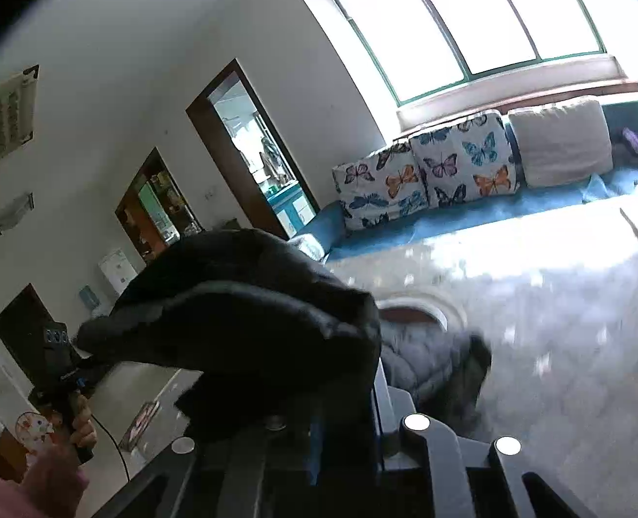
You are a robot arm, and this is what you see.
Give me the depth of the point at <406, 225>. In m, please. 1.71
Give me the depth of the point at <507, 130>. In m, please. 1.34
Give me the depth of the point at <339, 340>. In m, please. 0.08
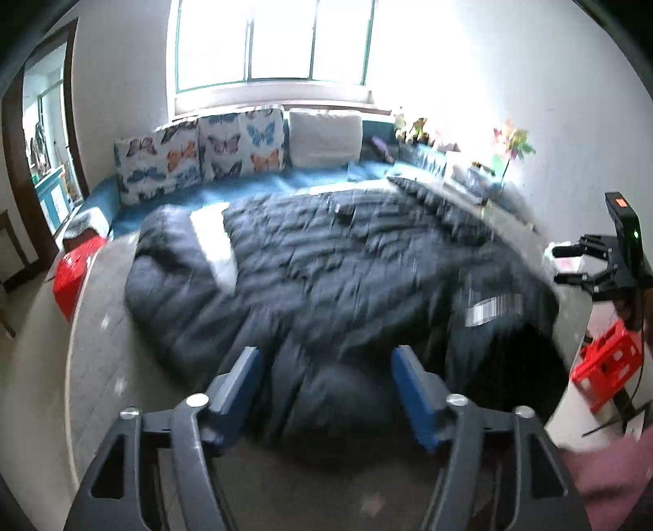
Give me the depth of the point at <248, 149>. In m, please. 1.56
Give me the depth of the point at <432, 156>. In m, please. 1.72
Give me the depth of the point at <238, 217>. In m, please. 0.52
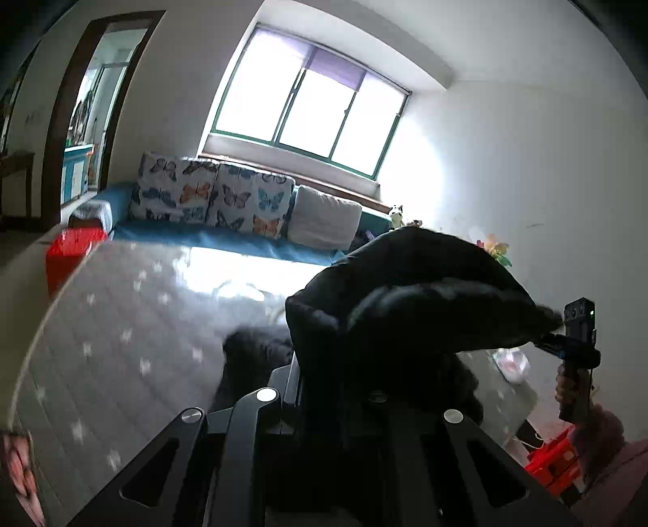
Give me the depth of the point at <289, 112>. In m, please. 2.35
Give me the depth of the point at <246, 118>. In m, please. 2.24
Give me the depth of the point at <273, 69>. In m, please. 2.06
